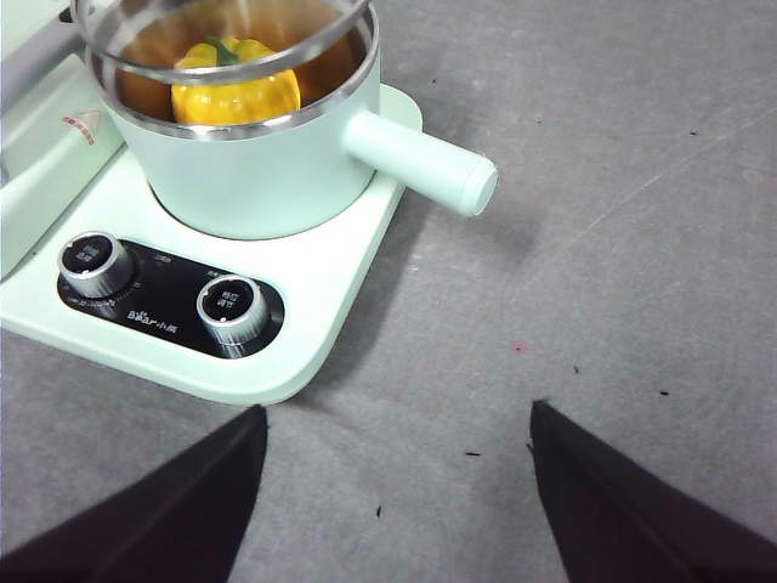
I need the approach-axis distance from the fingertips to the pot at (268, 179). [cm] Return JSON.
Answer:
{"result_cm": 19.0}
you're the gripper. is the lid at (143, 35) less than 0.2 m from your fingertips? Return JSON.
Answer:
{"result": false}
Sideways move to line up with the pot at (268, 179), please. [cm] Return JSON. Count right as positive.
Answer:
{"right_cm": -7.0}
